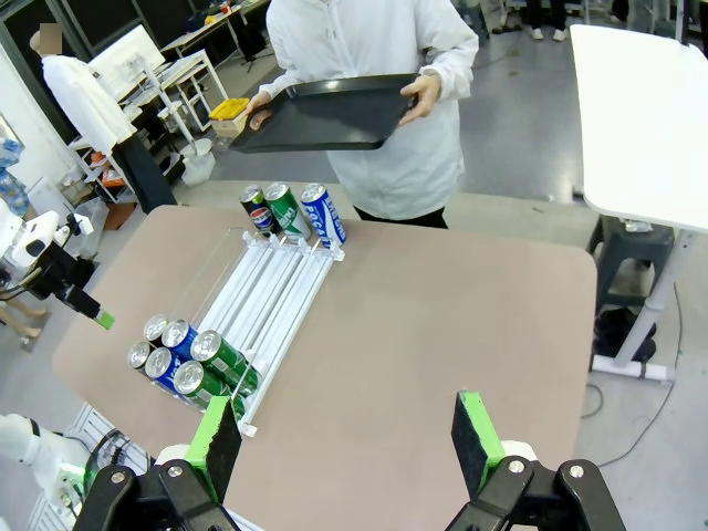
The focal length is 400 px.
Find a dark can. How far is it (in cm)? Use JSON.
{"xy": [251, 198], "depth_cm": 78.3}
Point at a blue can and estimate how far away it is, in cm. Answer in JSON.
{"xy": [178, 336], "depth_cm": 56.7}
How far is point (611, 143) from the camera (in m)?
0.781
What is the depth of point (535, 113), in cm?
241.3
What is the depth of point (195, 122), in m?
3.453
